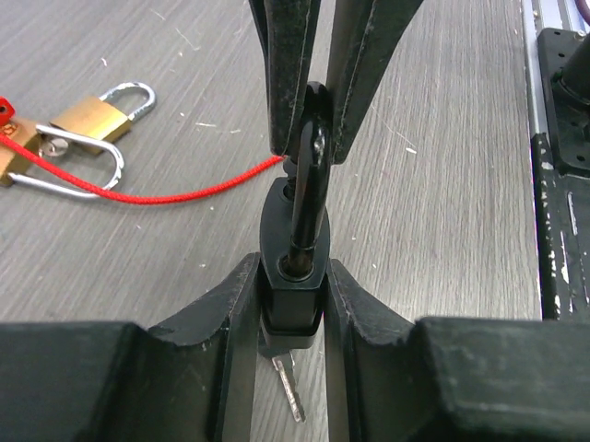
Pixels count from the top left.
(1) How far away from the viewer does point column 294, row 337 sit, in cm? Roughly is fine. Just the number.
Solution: 13
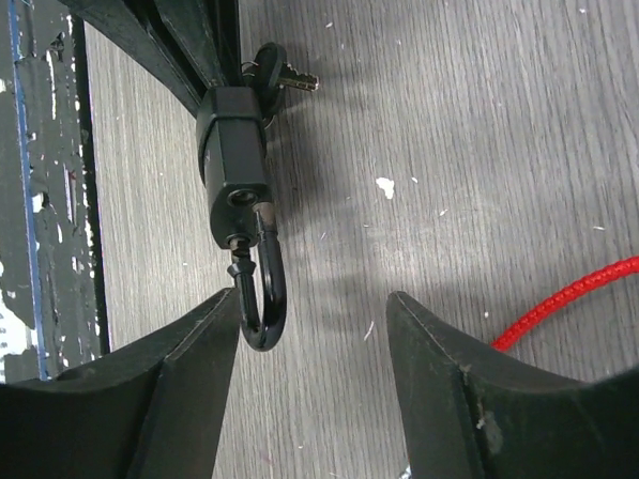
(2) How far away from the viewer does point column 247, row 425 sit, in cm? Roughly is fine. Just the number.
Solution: 22
